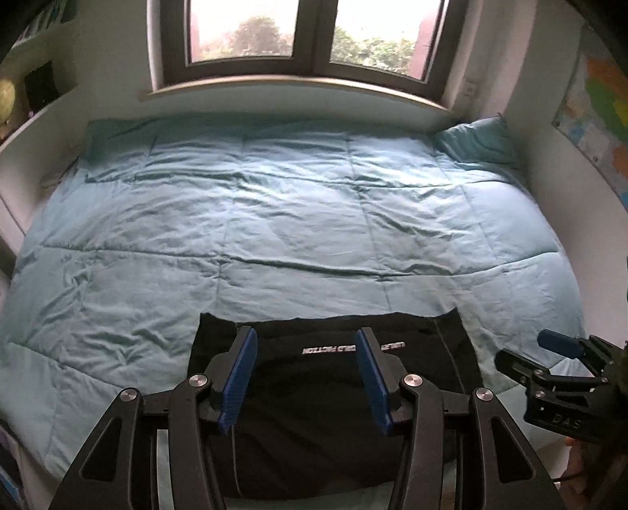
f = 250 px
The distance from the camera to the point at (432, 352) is 0.398 m.
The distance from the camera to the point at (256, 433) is 0.279 m.
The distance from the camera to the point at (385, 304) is 0.537 m.
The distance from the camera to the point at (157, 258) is 0.514 m.
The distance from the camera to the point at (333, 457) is 0.257 m.
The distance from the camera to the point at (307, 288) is 0.533 m.
